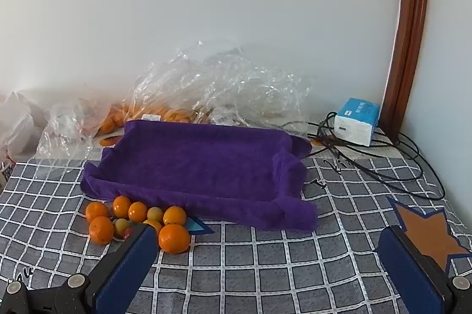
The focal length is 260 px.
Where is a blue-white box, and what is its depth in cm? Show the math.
Location: (356, 120)
Endpoints: (336, 114), (375, 127)
Size in pixels = √((375 − 336)² + (127 − 114)²) = 41 px
Real size ≈ 9.1 cm
Distance from the camera = focal length × real size ÷ size in pixels = 260 × 9.1 ÷ 41 = 57.7 cm
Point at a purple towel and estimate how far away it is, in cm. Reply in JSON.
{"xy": [246, 175], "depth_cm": 45.3}
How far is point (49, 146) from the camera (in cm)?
42.8
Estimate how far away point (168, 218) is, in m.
0.333
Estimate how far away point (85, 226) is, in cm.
32.4
